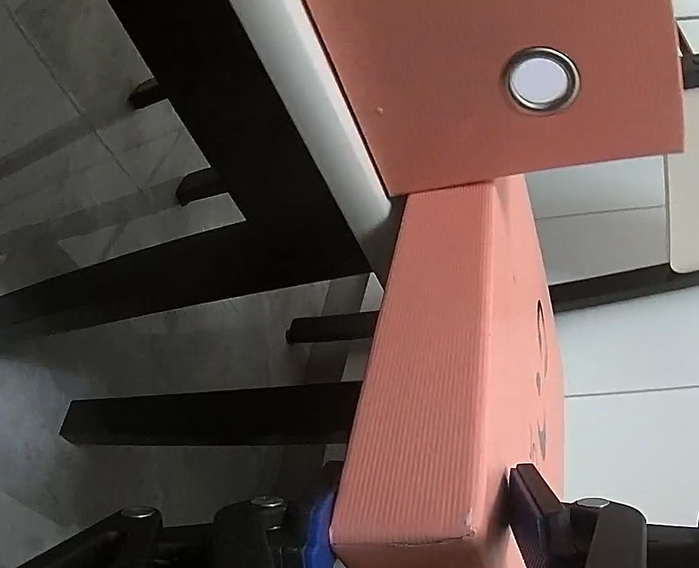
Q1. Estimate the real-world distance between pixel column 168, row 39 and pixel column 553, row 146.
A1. approx. 14.7 centimeters

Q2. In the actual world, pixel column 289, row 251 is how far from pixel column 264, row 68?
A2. approx. 11.2 centimeters

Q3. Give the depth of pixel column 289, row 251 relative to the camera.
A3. approx. 28.2 centimeters

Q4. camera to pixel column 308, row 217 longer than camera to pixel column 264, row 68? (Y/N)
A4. Y

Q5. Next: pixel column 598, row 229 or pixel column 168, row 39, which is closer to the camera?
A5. pixel column 168, row 39

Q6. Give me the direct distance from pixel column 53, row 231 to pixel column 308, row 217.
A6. approx. 42.6 centimeters

